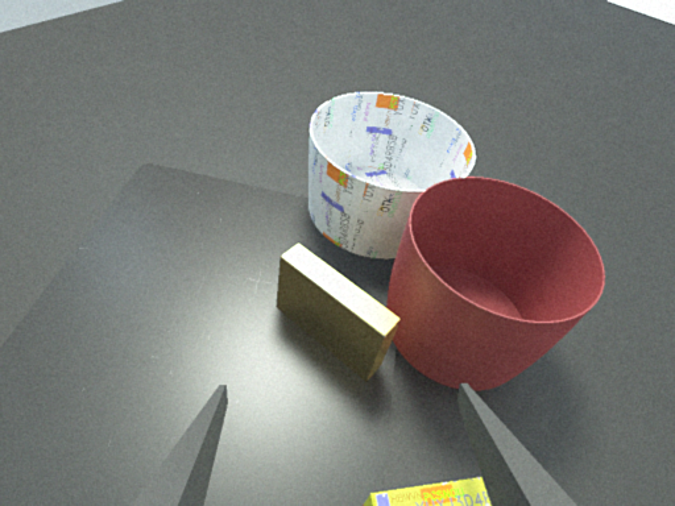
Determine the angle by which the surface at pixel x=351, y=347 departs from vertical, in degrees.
0

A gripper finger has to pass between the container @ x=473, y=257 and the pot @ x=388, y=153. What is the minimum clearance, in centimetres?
0.6

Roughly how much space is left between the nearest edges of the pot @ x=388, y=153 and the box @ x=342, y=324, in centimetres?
6.7

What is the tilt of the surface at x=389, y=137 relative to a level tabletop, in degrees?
85

